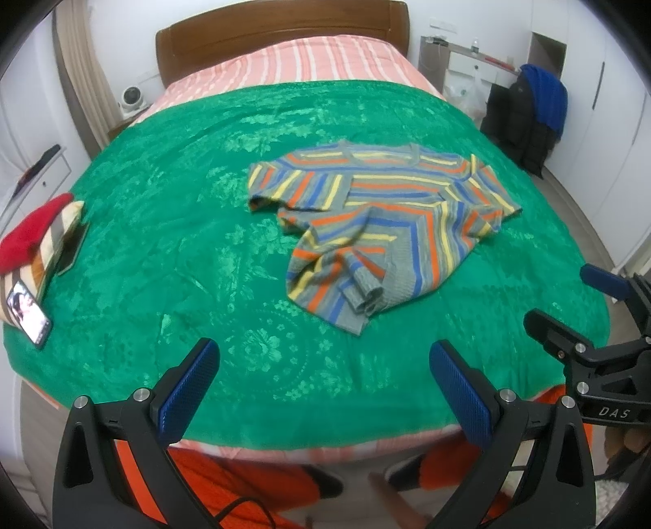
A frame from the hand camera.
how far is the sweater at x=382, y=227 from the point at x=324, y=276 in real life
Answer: 12.2 centimetres.
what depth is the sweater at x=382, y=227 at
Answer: 34.4 centimetres.
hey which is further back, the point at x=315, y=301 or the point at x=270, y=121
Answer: The point at x=270, y=121.
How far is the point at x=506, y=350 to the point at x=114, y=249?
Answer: 65.0 centimetres.
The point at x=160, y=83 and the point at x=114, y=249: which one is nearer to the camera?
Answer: The point at x=114, y=249.
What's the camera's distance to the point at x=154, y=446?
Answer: 4.3 centimetres.
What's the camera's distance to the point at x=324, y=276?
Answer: 28.5 centimetres.
